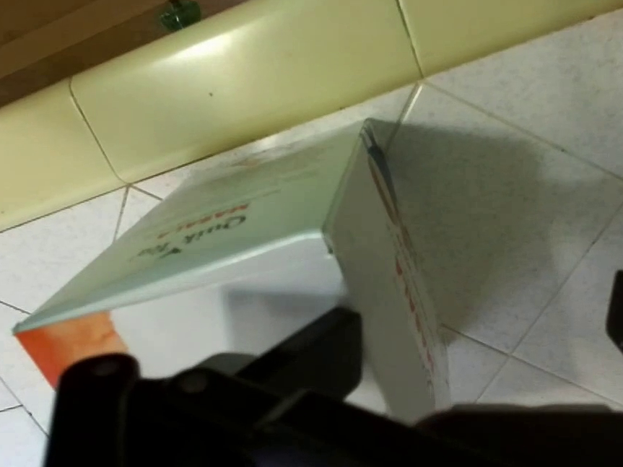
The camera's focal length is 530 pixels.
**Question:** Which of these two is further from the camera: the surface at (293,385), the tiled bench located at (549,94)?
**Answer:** The tiled bench located at (549,94) is more distant.

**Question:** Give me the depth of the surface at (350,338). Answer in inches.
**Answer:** The surface at (350,338) sits about 5.2 in away.

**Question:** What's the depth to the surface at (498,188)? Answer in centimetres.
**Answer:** About 23.8 cm.

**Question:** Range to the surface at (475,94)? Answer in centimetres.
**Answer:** Its depth is about 22.3 cm.

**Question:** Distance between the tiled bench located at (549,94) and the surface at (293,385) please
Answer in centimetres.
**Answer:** The distance is about 17.4 cm.

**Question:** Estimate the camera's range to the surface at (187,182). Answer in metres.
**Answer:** It's about 0.261 m away.

